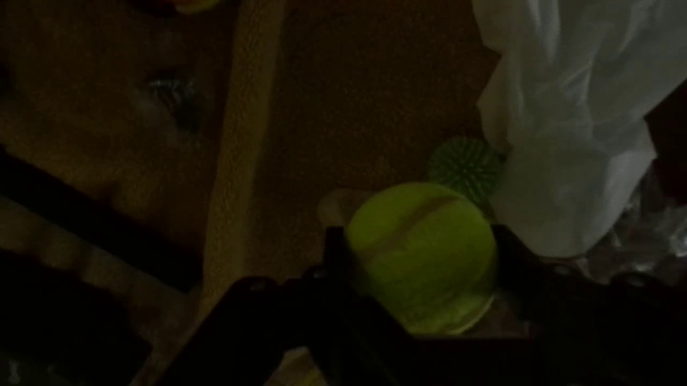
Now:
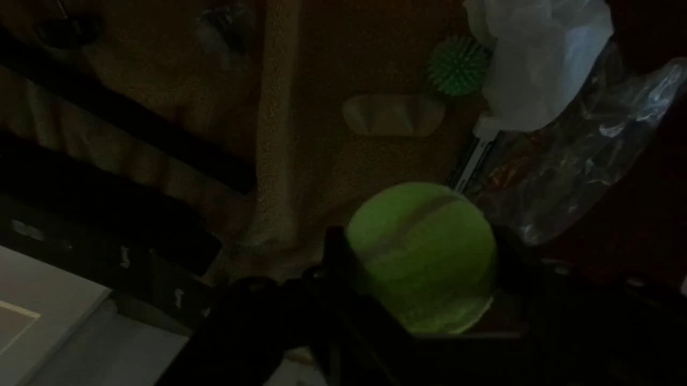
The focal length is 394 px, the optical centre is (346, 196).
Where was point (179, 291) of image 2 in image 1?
out of view
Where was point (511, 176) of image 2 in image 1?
hidden
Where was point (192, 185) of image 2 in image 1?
[121, 276]
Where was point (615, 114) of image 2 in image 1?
[650, 247]
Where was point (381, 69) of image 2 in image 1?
[369, 163]
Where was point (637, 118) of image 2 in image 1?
[677, 253]
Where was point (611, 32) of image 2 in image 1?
[653, 155]
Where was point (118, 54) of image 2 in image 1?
[29, 115]
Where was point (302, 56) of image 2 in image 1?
[271, 139]
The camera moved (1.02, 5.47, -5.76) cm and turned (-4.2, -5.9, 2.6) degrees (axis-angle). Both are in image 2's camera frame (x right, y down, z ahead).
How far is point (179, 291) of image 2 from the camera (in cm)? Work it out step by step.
In image 1: out of view, so can't triangulate
Estimated depth ≈ 34.9 cm
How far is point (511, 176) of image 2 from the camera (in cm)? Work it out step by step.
In image 1: hidden, so can't triangulate
Estimated depth ≈ 29.1 cm
